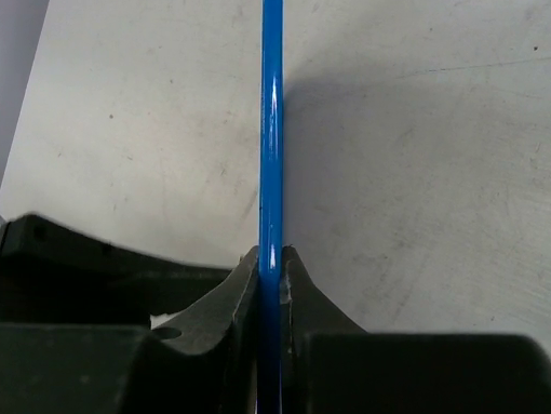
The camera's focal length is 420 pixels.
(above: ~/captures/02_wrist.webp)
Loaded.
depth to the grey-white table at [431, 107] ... 26.2 cm
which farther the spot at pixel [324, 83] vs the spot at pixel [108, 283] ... The spot at pixel [324, 83]
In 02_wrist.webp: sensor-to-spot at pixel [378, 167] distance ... 28.0 cm
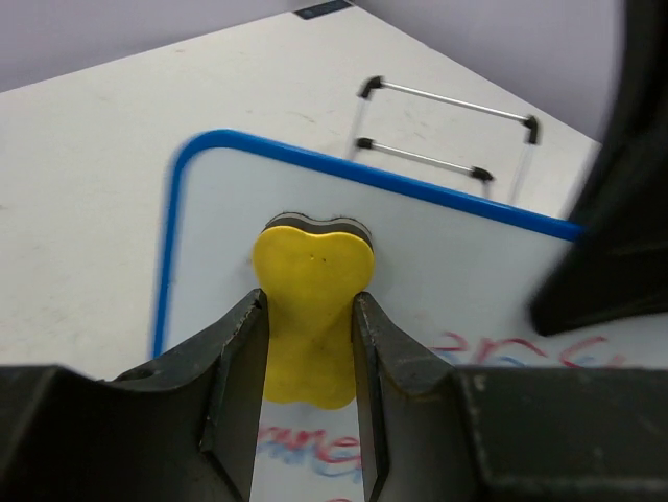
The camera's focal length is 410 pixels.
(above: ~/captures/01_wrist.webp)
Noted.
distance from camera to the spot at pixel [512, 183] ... 45.1 cm
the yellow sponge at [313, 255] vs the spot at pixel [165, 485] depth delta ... 7.0 cm
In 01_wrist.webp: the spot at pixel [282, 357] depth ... 14.5 cm
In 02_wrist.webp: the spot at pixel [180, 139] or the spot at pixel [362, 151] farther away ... The spot at pixel [180, 139]
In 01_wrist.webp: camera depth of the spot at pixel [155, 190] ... 38.9 cm
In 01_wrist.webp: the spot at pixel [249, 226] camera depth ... 15.1 cm
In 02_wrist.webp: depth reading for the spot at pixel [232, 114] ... 36.9 cm
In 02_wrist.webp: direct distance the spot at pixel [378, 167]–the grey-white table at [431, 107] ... 5.0 cm
